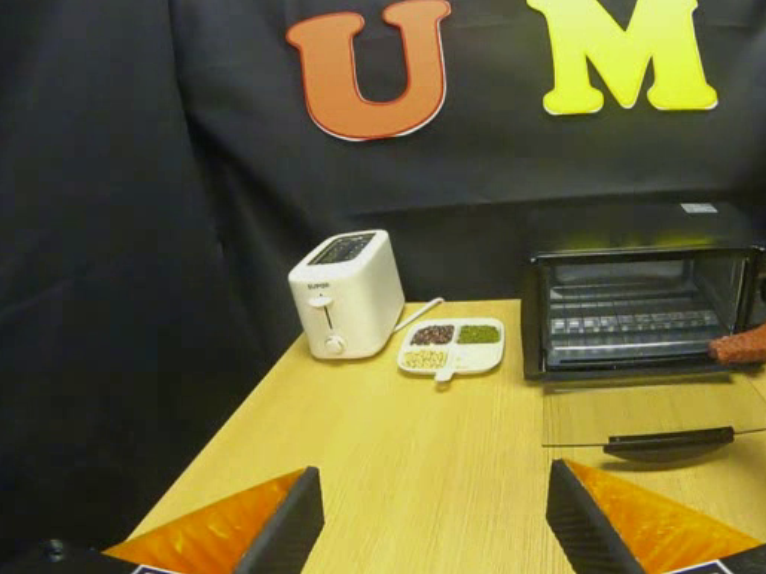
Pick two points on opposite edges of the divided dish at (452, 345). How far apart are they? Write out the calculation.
Actual size: about 14.8 cm
Opposite edges: (399, 354), (503, 346)
Size in the image = sqrt((503 - 399)^2 + (354 - 346)^2) = 104 px
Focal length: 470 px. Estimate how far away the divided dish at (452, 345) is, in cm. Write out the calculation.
Distance = focal length * actual size / size in the image = 470 * 14.8 / 104 = 66.9 cm
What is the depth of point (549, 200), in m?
0.825
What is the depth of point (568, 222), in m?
0.615
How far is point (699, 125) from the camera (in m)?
0.740
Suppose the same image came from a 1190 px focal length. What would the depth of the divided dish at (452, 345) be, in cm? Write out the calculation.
Distance = focal length * actual size / size in the image = 1190 * 14.8 / 104 = 169.3 cm
